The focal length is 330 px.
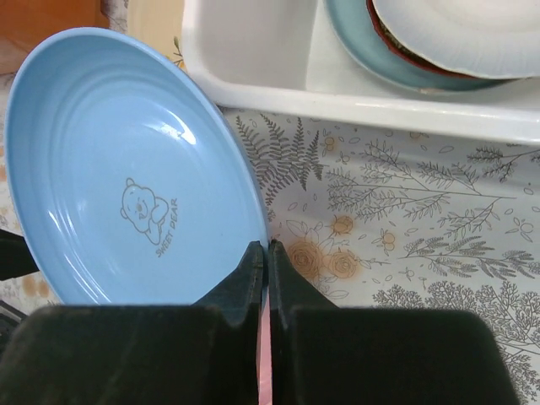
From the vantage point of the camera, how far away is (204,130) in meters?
0.161

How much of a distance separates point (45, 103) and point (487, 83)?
294 millimetres

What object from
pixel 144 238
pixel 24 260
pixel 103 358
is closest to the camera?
pixel 103 358

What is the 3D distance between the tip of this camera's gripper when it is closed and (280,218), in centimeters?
20.5

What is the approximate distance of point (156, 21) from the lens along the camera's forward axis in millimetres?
375

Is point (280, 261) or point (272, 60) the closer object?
point (280, 261)

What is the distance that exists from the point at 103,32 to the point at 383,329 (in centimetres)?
17.2

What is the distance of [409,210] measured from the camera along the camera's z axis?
0.299 m

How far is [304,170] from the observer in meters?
0.340

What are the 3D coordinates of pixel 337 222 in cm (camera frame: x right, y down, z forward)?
(6.6, 1.6, 32.8)

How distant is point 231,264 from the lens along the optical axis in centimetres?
17.5

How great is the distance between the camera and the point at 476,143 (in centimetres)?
27.4

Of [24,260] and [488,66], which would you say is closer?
[488,66]

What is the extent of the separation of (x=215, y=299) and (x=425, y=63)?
22.9 centimetres

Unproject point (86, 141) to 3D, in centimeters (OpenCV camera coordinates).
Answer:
(-11.5, -4.1, 20.5)

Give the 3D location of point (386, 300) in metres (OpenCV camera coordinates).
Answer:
(0.110, 0.089, 0.311)

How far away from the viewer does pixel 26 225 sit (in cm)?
22.8

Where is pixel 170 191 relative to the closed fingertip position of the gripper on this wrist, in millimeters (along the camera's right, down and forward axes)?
(-55, -28, 38)

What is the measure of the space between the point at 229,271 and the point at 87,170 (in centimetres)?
11.9

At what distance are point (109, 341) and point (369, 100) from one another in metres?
0.144

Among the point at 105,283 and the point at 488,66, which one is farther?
the point at 105,283

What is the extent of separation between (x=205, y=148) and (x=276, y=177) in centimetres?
19.3

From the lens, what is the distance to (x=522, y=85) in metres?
0.241

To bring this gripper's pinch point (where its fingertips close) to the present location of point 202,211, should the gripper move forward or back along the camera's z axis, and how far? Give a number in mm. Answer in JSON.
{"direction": "forward", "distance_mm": 30}

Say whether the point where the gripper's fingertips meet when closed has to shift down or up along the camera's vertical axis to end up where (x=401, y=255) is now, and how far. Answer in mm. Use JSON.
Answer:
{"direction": "down", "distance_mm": 26}

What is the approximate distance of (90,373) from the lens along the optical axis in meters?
0.031

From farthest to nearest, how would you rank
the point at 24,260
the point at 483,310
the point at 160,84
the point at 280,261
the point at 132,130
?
the point at 24,260 > the point at 483,310 > the point at 132,130 > the point at 160,84 > the point at 280,261
